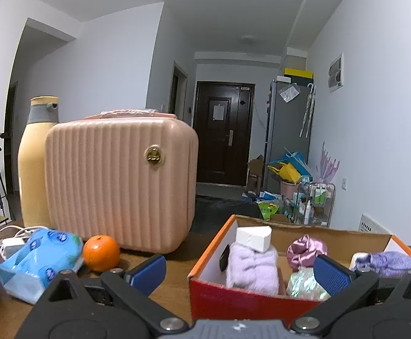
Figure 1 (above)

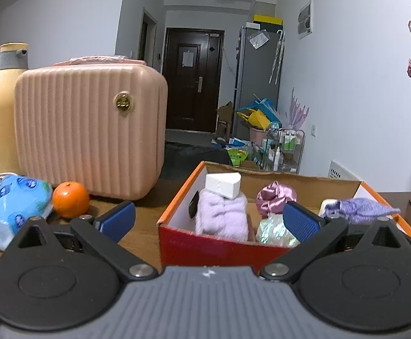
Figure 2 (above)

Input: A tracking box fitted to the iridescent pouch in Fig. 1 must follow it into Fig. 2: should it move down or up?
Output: up
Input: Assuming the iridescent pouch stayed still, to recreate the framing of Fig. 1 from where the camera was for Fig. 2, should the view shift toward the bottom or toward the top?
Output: toward the top
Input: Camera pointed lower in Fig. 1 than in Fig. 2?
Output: no
